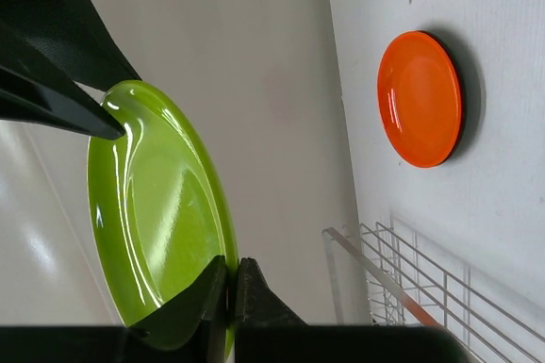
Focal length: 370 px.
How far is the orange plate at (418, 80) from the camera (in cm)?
40.3
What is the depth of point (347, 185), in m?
0.726
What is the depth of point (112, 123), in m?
0.181
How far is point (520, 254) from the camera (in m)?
0.353
